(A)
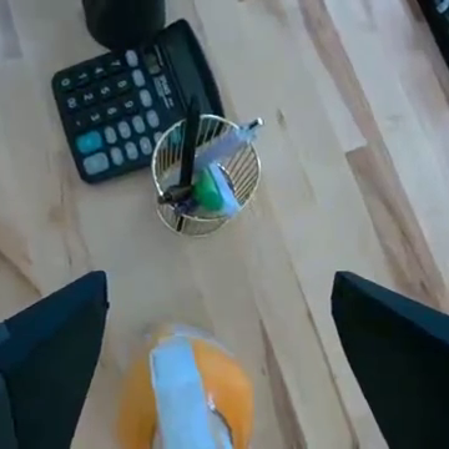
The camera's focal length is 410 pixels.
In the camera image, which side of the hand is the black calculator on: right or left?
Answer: Left.
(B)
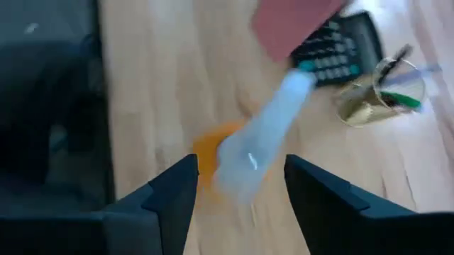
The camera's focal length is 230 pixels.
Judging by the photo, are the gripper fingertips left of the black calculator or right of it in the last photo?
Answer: Left.
